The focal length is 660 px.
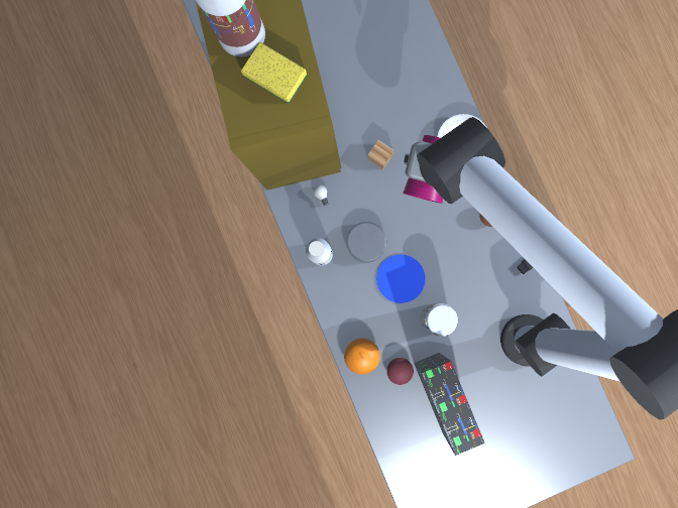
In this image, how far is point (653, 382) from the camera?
0.65m

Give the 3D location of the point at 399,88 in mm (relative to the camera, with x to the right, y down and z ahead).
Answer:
(132, -364, 1437)

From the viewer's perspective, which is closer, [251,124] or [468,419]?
[251,124]

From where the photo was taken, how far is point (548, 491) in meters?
1.35

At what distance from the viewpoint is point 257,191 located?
211.3 centimetres

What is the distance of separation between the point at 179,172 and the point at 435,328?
1.19 metres

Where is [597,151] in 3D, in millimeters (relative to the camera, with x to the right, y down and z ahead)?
(833, -330, 2071)

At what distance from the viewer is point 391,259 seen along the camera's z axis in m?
1.41

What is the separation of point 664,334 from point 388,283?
76.4 centimetres

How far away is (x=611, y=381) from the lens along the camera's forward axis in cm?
201.3

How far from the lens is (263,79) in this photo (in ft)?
3.43

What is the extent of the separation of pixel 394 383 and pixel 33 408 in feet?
4.28

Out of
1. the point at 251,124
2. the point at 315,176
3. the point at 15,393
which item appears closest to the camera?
the point at 251,124

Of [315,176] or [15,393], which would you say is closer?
[315,176]

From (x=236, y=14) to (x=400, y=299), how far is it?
691 mm

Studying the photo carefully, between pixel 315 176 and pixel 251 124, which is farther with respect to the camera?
pixel 315 176

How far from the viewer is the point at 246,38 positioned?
1.02 m

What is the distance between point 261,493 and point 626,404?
116.4 cm

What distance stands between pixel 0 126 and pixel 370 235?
1434 mm

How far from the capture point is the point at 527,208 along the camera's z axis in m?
0.79

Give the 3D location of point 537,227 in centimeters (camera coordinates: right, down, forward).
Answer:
(23.8, -3.2, 77.8)

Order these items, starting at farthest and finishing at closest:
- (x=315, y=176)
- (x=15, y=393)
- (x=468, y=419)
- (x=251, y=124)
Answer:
(x=15, y=393), (x=315, y=176), (x=468, y=419), (x=251, y=124)

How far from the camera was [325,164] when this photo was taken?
4.346 feet
